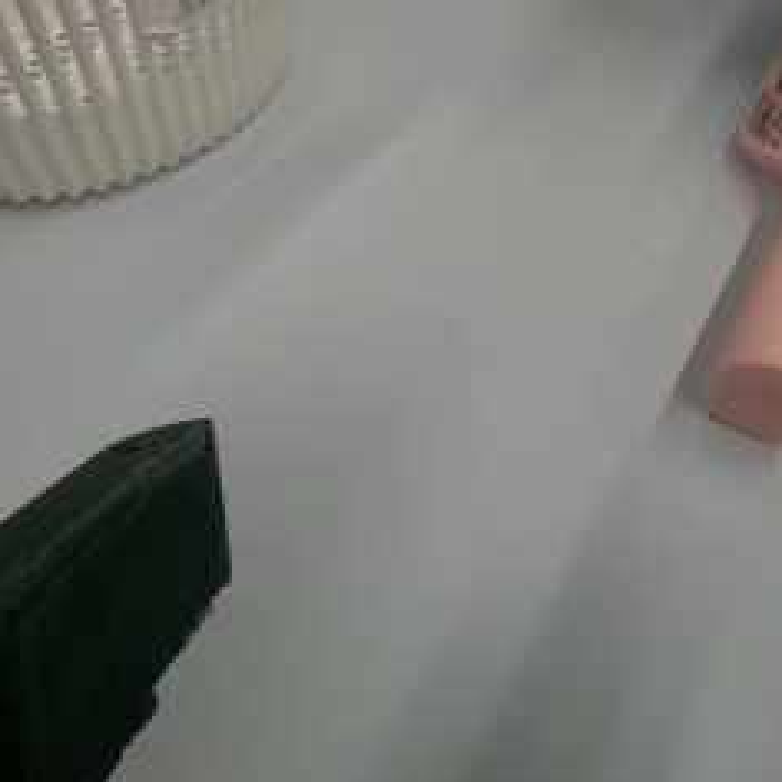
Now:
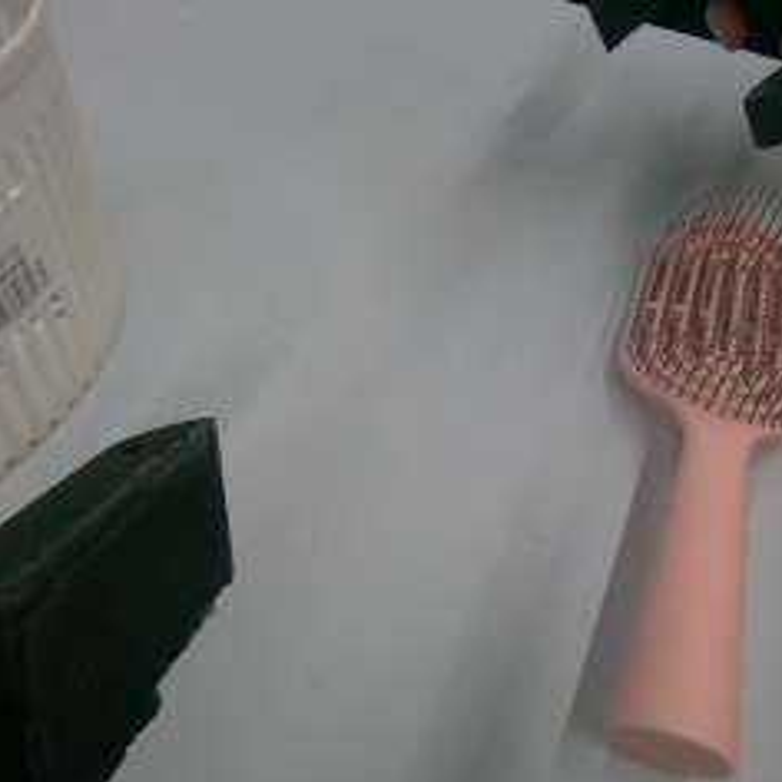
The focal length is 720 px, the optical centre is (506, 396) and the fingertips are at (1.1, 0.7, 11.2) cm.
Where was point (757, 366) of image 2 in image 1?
out of view
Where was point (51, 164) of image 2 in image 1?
out of view
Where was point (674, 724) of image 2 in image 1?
[773, 356]
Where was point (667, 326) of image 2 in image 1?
out of view
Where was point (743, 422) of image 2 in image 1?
out of view
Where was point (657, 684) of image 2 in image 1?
[764, 327]
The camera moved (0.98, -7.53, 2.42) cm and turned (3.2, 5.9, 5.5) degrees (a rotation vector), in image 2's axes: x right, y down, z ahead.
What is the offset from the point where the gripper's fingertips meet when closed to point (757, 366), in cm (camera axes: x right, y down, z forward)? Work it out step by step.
In image 1: out of view, so can't triangulate
Estimated depth ≈ 25.0 cm
Right of the camera = (x − centre x) × depth / focal length = (757 − 506) × 25.0 / 720 = 8.7 cm
Down from the camera = (y − centre y) × depth / focal length = (366 − 396) × 25.0 / 720 = -1.0 cm
From the fingertips = (right, down, depth) − fingertips = (8.7, -1.0, 25.0) − (1.1, 0.7, 11.2) = (7.6, -1.7, 13.8) cm
Would closing now pinch that exact spot? no
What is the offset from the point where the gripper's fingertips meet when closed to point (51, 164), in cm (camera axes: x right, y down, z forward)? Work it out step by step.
In image 1: out of view, so can't triangulate
Estimated depth ≈ 17.7 cm
Right of the camera = (x − centre x) × depth / focal length = (51 − 506) × 17.7 / 720 = -11.2 cm
Down from the camera = (y − centre y) × depth / focal length = (164 − 396) × 17.7 / 720 = -5.7 cm
From the fingertips = (right, down, depth) − fingertips = (-11.2, -5.7, 17.7) − (1.1, 0.7, 11.2) = (-12.3, -6.4, 6.5) cm
Would closing now pinch that exact spot? no
